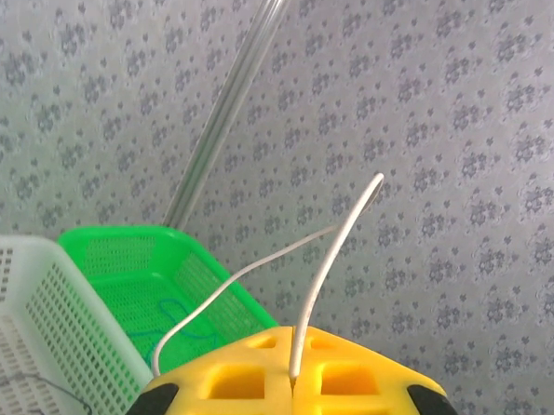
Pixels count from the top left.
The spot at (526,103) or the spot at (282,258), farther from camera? The spot at (282,258) is further away.
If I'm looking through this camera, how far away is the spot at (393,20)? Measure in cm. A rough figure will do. About 69 cm.
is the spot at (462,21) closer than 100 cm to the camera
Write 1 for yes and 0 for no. 1
